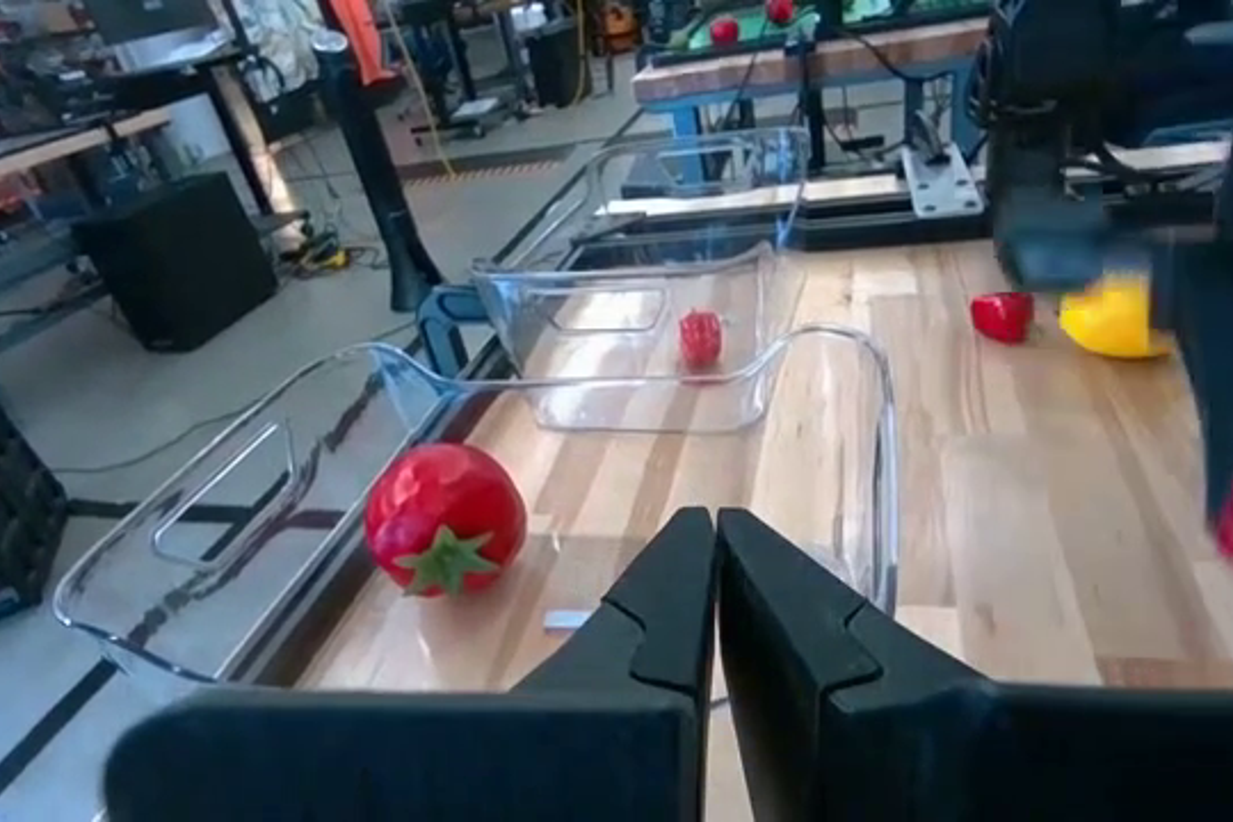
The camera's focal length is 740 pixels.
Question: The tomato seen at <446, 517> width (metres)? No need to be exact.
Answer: Approximately 0.06 metres.

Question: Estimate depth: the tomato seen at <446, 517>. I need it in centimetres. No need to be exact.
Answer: Approximately 31 centimetres.

